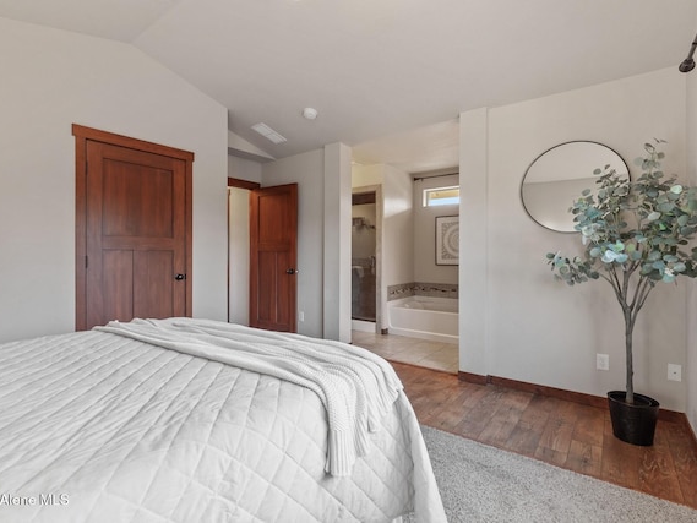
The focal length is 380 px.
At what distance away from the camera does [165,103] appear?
3.31 metres

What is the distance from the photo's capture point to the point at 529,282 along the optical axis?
10.0ft

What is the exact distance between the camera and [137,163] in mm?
3159

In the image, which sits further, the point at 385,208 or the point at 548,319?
the point at 385,208

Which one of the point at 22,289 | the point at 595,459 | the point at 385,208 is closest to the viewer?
the point at 595,459

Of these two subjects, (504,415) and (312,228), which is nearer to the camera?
(504,415)

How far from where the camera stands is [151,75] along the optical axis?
10.5 ft

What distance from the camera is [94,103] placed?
9.45 ft

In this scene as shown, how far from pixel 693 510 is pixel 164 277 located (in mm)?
3666

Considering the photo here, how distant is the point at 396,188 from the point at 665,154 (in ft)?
11.2

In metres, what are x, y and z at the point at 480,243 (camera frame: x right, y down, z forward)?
(1.12, -0.16, 3.25)

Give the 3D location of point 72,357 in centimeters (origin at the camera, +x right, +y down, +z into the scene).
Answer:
(-108, 37, 144)

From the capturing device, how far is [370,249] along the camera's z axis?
5.55m

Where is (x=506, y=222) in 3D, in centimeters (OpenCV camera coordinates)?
(130, -32, 315)

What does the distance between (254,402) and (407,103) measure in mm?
2996

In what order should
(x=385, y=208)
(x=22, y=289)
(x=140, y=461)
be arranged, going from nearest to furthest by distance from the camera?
(x=140, y=461) < (x=22, y=289) < (x=385, y=208)

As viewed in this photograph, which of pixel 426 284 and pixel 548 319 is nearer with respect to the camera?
pixel 548 319

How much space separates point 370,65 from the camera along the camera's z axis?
2.94 m

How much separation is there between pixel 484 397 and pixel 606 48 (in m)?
2.54

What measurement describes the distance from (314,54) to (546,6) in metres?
1.57

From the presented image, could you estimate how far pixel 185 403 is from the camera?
1.00 metres

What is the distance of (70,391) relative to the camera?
3.56 ft

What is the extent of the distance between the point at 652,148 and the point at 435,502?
246 centimetres
